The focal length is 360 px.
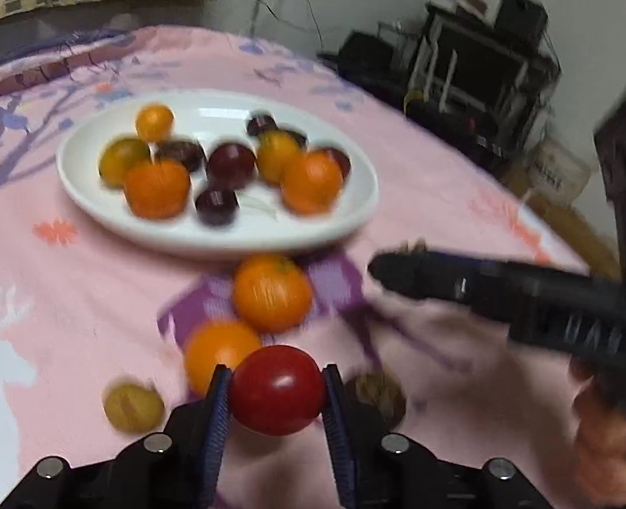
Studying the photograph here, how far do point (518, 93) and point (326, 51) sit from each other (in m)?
0.774

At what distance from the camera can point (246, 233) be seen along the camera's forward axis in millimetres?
236

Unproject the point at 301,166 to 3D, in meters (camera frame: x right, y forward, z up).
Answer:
(-0.008, 0.246, 0.061)

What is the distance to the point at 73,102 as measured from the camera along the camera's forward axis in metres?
0.336

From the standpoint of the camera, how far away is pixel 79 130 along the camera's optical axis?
24.0cm

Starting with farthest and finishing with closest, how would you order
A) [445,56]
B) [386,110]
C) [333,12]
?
[445,56]
[333,12]
[386,110]

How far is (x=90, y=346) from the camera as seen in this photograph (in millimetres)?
151

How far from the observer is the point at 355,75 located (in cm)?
119.7

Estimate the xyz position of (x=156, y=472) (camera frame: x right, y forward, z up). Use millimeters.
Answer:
(-32, 60, -46)

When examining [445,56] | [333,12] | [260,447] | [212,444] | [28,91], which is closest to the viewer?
[212,444]

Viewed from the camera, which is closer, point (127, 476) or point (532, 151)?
point (127, 476)

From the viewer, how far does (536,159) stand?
1189 mm

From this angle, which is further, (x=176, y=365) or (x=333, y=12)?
(x=333, y=12)

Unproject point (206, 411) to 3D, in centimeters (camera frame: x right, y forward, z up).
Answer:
(-2.7, 8.4, -4.1)

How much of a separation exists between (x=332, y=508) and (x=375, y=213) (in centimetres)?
23.8

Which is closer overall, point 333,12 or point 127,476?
point 127,476

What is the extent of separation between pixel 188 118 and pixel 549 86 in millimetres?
1312

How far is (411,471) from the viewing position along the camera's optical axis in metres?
0.064

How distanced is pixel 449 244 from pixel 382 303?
11.7cm

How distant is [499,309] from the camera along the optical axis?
109 mm

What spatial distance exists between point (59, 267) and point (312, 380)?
168mm

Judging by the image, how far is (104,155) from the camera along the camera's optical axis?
0.217 metres

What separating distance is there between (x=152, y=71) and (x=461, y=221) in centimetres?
49.3
